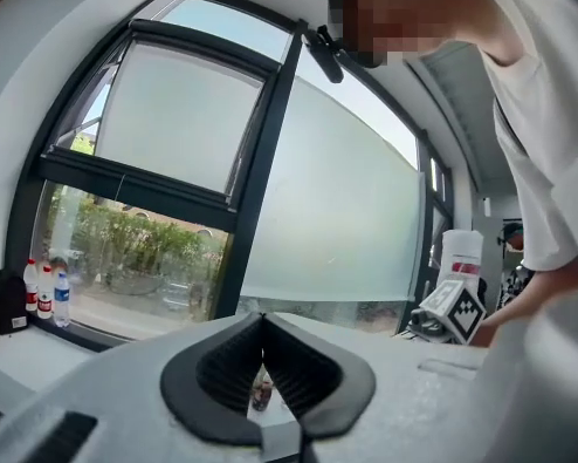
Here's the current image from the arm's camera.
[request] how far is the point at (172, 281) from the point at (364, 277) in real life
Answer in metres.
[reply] 1.109 m.
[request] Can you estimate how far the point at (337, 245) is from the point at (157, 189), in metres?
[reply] 0.919 m.
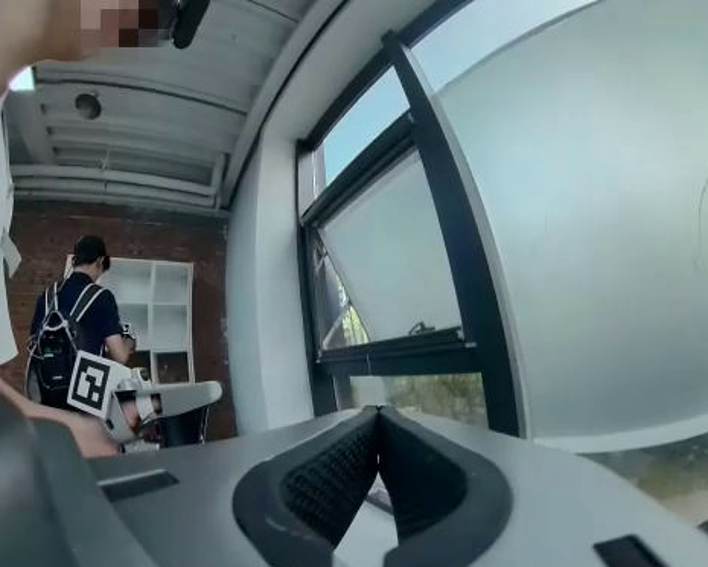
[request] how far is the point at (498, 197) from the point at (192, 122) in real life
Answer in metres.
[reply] 2.299 m.
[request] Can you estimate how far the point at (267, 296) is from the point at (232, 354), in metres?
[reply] 0.908 m.
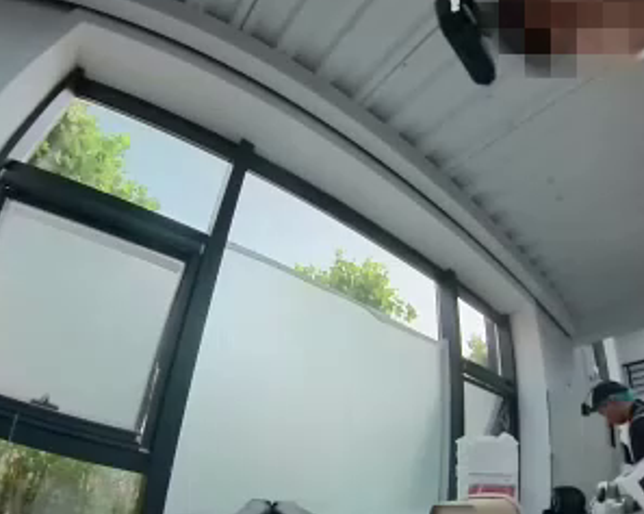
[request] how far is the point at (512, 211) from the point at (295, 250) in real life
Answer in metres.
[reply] 1.725 m.
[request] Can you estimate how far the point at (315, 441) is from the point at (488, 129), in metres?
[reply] 1.993 m.
